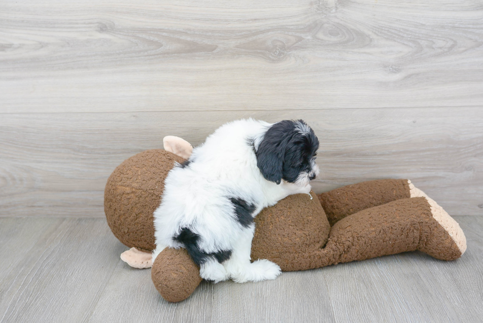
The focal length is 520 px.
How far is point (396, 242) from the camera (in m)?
0.94
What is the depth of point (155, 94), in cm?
107.5
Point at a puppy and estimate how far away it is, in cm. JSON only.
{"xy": [233, 194], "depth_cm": 88.2}
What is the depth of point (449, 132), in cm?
109.0
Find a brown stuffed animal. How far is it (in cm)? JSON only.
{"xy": [281, 223], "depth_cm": 94.8}
